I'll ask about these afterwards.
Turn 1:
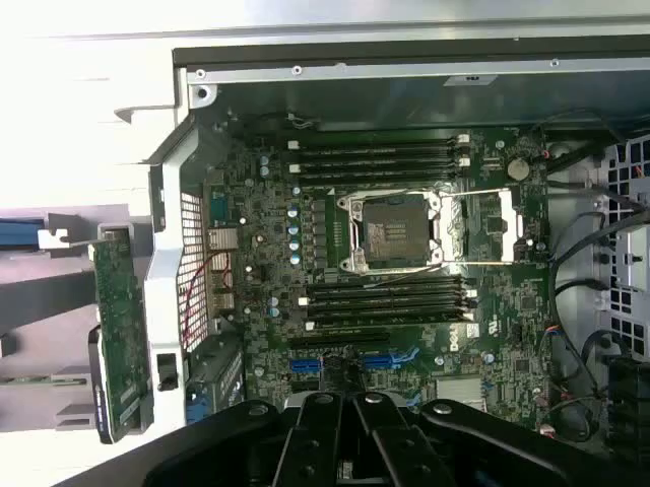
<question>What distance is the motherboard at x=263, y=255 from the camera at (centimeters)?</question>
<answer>About 35.7cm.</answer>
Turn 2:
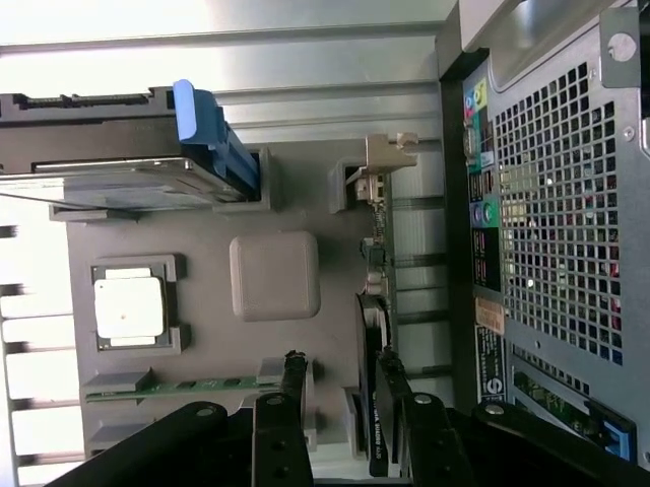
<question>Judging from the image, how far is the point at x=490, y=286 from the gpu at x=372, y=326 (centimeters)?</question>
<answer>About 8.7cm.</answer>
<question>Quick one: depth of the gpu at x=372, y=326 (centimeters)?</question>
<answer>About 19.7cm.</answer>
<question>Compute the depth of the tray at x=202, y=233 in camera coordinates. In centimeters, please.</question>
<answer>About 26.5cm.</answer>
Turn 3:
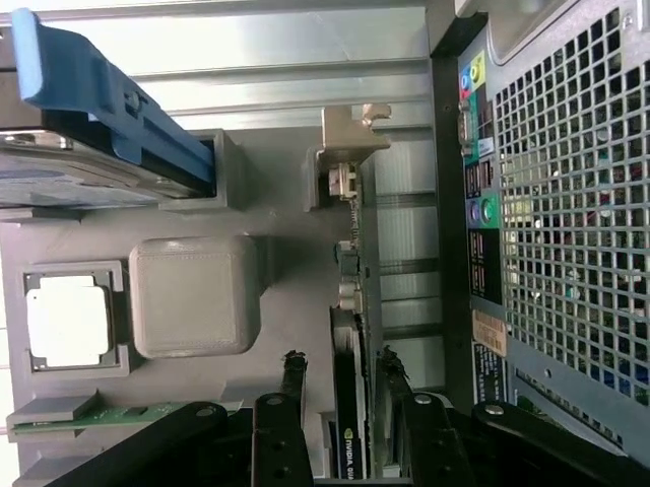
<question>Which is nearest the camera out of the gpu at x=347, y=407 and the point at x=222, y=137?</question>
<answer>The gpu at x=347, y=407.</answer>
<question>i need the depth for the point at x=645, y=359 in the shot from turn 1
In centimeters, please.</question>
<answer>About 33.9cm.</answer>
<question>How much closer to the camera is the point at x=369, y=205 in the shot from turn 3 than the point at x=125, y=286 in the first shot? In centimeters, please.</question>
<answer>9.2cm.</answer>
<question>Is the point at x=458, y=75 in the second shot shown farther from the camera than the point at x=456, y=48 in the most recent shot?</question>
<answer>Yes.</answer>
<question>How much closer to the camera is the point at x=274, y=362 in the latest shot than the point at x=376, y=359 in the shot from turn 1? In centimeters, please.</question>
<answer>12.4cm.</answer>
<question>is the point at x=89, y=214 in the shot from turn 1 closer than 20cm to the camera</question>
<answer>No.</answer>
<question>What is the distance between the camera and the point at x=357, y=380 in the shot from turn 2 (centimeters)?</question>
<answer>About 27.6cm.</answer>
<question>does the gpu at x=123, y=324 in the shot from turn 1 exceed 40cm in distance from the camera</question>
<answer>No.</answer>
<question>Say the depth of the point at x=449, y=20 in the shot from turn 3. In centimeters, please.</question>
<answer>About 18.9cm.</answer>
